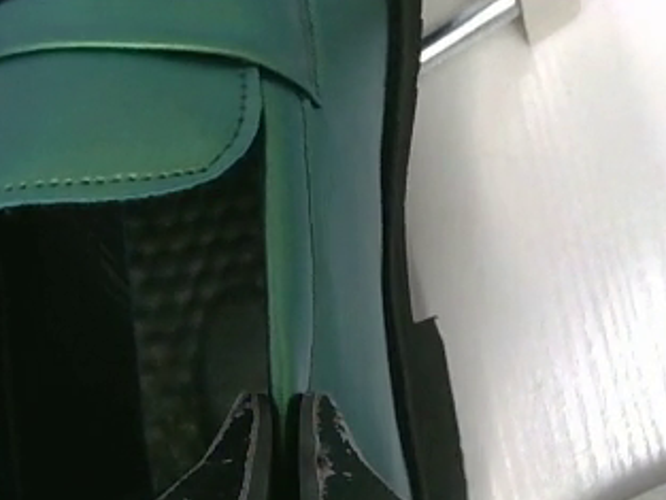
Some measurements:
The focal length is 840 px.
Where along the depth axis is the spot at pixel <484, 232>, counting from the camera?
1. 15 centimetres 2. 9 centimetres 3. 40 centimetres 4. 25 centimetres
4. 25 centimetres
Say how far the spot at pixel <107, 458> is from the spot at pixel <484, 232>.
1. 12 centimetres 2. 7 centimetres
1. 12 centimetres
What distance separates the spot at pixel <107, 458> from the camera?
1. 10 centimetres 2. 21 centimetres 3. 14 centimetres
2. 21 centimetres
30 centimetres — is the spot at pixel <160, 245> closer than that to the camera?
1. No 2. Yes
2. Yes
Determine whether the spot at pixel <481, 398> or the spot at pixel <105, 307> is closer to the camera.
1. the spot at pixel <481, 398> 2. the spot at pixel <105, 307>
2. the spot at pixel <105, 307>
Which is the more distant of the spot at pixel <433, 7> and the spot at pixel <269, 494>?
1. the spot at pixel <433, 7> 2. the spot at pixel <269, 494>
1. the spot at pixel <433, 7>
